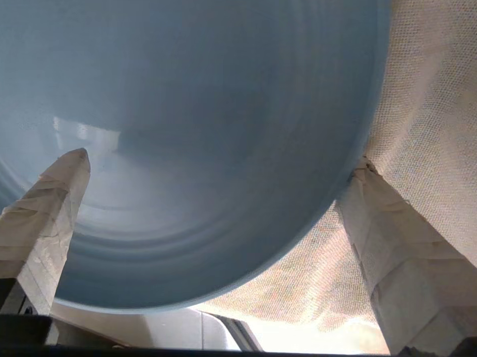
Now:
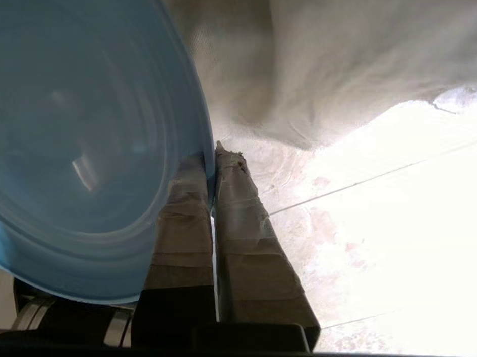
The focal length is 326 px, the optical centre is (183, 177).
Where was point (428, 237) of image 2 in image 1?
out of view
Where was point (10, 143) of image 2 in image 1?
out of view
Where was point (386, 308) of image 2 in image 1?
out of view
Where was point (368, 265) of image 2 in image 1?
out of view
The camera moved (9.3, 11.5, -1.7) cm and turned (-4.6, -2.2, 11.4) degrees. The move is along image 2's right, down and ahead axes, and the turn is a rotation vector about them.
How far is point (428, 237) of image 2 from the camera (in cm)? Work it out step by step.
In image 1: out of view, so can't triangulate
Estimated depth ≈ 65.5 cm
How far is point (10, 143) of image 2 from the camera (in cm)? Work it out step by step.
In image 1: out of view, so can't triangulate
Estimated depth ≈ 19.9 cm
